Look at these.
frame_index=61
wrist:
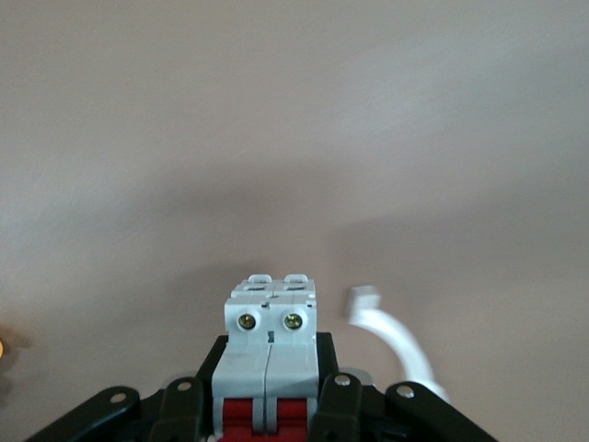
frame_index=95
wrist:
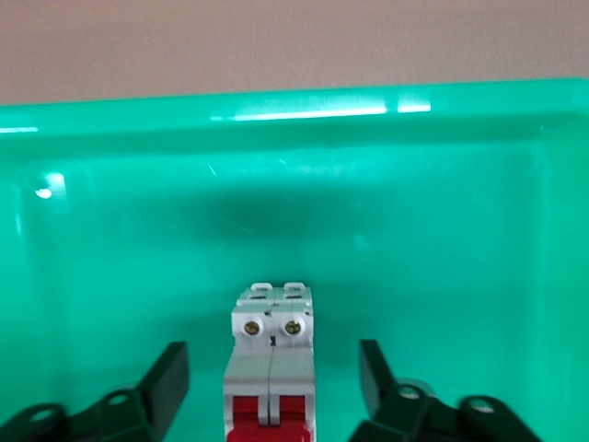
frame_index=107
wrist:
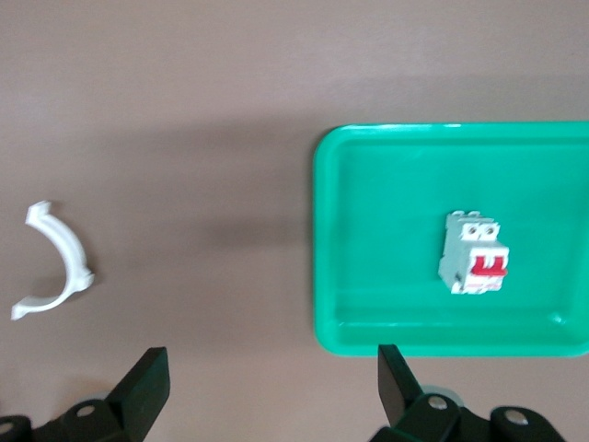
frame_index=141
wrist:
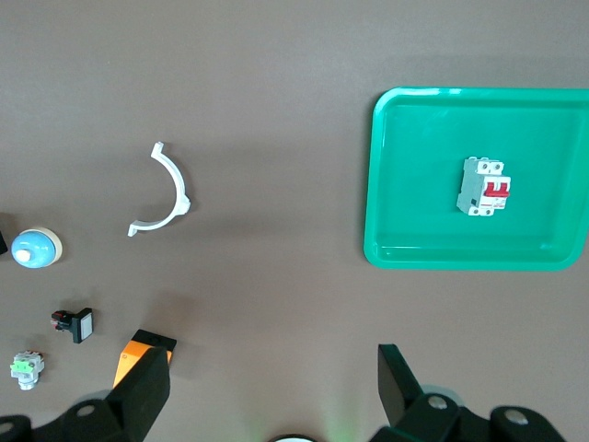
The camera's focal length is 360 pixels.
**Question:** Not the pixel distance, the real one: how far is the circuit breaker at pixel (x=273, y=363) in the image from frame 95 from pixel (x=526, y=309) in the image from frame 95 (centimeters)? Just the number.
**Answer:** 14.6

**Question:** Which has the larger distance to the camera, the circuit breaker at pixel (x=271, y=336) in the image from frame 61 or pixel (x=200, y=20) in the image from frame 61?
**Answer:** pixel (x=200, y=20) in the image from frame 61

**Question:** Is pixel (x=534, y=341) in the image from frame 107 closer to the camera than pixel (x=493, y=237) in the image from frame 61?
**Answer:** Nope

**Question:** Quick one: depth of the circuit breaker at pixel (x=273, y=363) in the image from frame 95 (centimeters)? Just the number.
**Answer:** 14.3

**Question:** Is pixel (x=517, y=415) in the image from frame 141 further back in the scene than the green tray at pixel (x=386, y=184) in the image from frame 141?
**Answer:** Nope

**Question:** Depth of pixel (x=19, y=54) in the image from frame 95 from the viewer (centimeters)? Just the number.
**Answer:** 18.0

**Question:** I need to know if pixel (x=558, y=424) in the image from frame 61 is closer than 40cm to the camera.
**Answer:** Yep

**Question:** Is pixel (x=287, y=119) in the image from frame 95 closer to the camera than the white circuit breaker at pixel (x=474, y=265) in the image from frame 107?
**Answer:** Yep

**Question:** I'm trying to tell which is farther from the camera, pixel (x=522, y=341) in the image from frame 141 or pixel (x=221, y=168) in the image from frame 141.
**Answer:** pixel (x=522, y=341) in the image from frame 141

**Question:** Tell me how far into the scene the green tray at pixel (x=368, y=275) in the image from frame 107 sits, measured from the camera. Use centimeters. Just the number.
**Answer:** 41.3

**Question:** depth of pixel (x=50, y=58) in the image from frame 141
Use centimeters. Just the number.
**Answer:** 48.7

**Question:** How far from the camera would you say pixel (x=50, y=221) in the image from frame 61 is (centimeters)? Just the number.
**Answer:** 25.4

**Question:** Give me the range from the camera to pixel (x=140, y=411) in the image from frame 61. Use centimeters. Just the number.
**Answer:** 10.9

